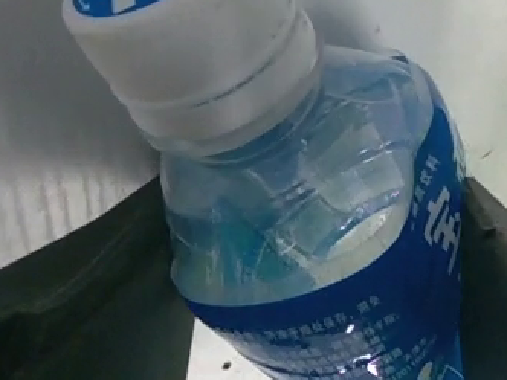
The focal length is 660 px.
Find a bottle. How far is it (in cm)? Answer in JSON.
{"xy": [298, 128], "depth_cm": 10.6}
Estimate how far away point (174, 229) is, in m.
0.11
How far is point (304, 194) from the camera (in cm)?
10.5
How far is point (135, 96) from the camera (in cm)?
9.6
